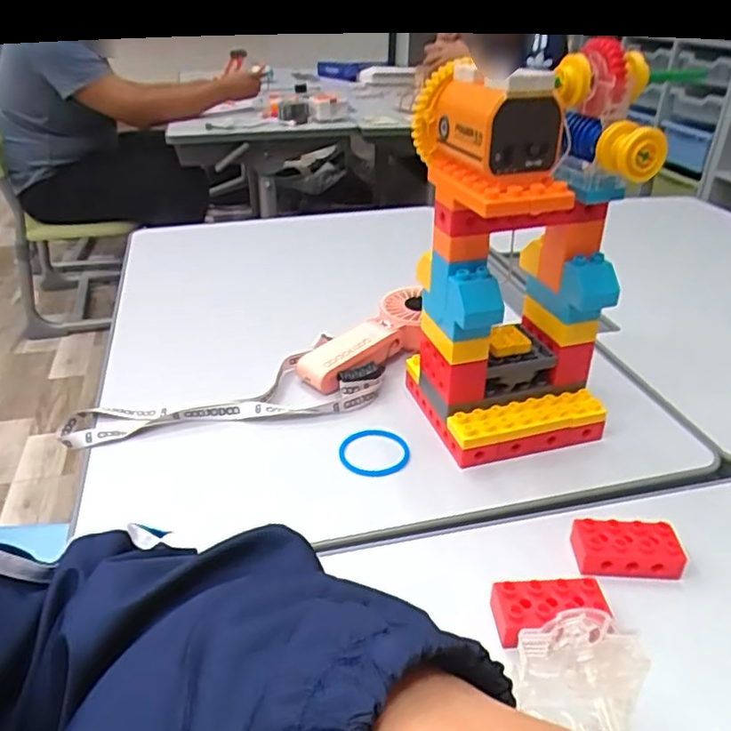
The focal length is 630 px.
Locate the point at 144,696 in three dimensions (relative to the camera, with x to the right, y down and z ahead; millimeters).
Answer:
(-76, 114, 216)

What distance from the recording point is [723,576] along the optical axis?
401mm

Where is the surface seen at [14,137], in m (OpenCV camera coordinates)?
(-0.931, -0.605, 1.663)

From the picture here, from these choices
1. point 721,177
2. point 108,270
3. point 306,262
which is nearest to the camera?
point 306,262

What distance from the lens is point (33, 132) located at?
1665 mm

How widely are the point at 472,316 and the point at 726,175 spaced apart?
209.6 centimetres

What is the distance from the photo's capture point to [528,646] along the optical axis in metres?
0.288

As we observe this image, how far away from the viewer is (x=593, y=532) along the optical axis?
40.7cm

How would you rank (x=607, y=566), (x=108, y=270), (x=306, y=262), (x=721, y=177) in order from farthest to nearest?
1. (x=108, y=270)
2. (x=721, y=177)
3. (x=306, y=262)
4. (x=607, y=566)

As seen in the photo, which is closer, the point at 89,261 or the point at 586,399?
the point at 586,399

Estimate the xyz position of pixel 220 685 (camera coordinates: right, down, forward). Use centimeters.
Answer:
(-4.4, 9.8, 19.1)

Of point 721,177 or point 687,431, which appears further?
point 721,177

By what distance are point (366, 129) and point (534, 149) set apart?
1.317 meters

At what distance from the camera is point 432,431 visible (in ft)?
1.688

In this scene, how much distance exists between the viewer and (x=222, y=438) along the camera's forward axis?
540mm

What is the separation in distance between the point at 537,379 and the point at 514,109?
217 mm

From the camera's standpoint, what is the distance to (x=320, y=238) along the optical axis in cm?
106.3

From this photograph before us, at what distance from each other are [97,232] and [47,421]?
22.90 inches

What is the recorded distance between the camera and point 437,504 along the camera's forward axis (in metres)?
0.507

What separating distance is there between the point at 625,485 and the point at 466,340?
0.162 meters

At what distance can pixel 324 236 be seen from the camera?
1.061 m

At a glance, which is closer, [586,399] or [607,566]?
[607,566]

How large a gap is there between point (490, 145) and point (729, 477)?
1.030ft
